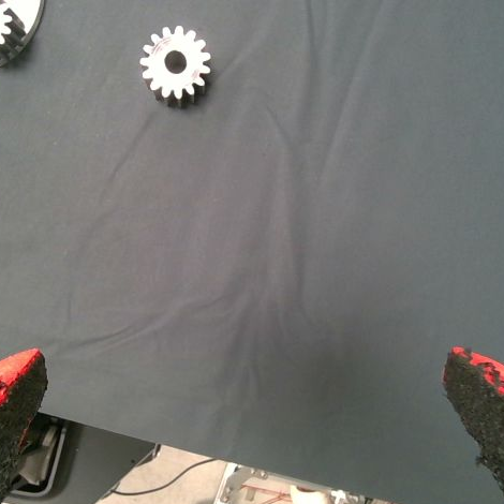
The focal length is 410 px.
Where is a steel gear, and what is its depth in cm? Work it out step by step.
Pixel: (175, 67)
Edge pixels: (165, 100), (184, 31)
Apparent size = sqrt((184 - 165)^2 + (100 - 31)^2) = 72 px
Physical size ≈ 5.1 cm
Distance from the camera = focal length * physical size / apparent size = 410 * 5.1 / 72 = 29.0 cm
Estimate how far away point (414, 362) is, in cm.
37.3
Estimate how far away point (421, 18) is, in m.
0.333
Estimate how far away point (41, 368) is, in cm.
9.4
